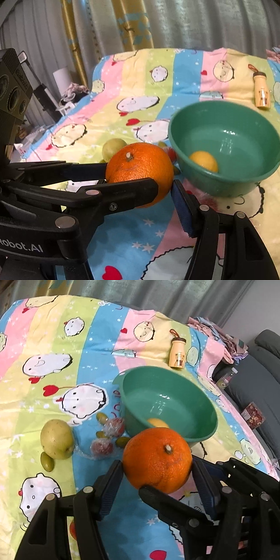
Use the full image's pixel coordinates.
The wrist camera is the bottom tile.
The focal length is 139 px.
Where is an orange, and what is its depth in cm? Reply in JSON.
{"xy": [156, 460], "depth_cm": 10.2}
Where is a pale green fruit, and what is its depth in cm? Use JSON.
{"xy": [56, 439], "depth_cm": 14.5}
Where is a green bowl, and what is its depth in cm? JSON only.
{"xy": [204, 415], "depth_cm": 31.0}
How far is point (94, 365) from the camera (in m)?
0.353
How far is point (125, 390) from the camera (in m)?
0.269
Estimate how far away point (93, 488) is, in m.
0.074
